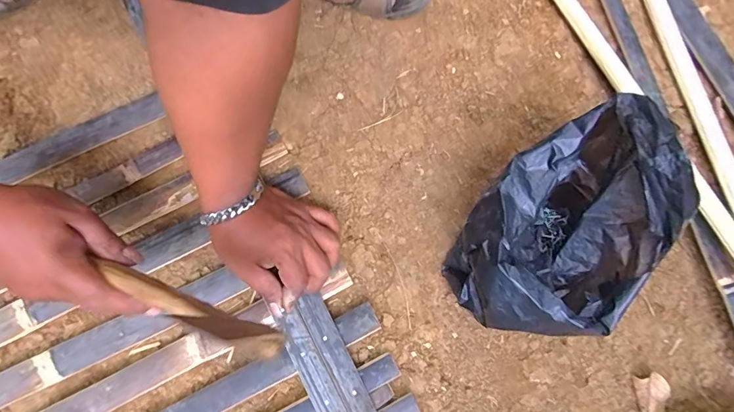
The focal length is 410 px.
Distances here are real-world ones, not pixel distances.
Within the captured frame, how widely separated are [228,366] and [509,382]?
0.303 metres

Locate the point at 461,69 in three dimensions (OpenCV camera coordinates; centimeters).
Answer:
(11.4, -16.6, 49.9)

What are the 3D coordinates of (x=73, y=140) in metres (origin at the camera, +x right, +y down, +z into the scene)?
(-0.327, -0.074, 0.460)

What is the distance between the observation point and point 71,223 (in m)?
0.320

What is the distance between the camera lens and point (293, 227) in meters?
0.398

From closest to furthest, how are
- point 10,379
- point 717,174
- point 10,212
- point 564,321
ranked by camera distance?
point 10,212 → point 564,321 → point 10,379 → point 717,174

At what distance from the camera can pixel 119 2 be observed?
1.667 ft

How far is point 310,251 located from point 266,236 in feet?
0.147

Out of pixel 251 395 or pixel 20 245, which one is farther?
pixel 251 395

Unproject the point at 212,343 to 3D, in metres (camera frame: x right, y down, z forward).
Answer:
(-0.159, 0.141, 0.424)

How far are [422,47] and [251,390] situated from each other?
0.434m

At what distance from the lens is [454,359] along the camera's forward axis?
449 millimetres

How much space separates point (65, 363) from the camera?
0.408m

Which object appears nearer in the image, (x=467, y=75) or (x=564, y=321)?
(x=564, y=321)

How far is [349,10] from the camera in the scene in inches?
20.13

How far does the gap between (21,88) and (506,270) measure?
563mm

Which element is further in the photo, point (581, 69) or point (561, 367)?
point (581, 69)

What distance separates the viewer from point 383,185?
48.4cm

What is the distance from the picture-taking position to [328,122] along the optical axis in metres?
0.497

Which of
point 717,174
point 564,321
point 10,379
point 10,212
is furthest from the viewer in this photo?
point 717,174

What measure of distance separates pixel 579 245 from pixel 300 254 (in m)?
0.275

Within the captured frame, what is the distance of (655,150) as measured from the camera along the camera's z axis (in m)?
0.322
